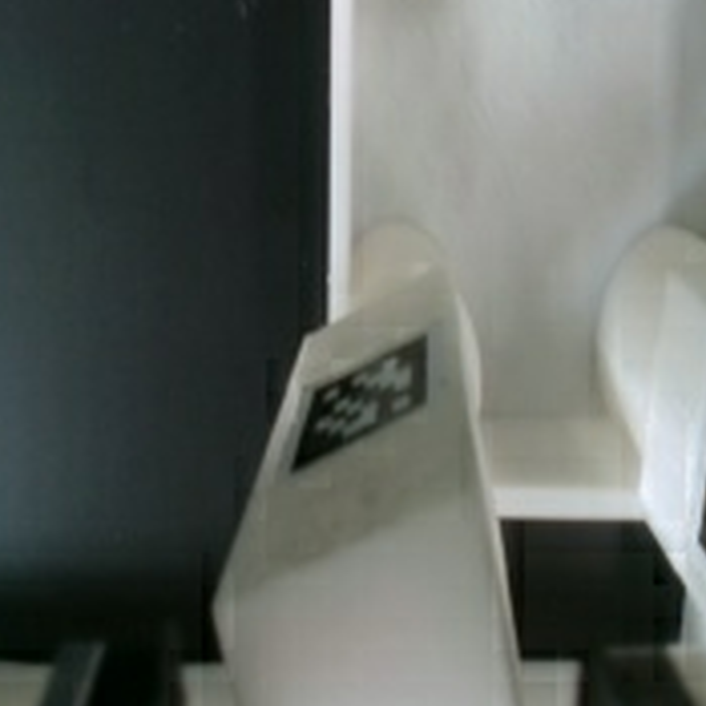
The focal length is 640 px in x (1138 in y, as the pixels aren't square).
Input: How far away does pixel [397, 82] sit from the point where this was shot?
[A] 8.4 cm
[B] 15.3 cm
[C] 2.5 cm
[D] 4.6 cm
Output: B
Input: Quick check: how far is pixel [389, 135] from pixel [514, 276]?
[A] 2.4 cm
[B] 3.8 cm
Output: B
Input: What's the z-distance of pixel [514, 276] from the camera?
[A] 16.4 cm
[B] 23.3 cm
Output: A
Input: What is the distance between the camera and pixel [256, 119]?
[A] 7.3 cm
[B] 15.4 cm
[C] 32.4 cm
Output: B
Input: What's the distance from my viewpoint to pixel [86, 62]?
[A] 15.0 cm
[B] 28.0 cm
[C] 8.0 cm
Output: A
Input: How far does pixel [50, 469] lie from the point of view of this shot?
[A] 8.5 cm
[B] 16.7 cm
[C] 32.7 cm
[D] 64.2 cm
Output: B
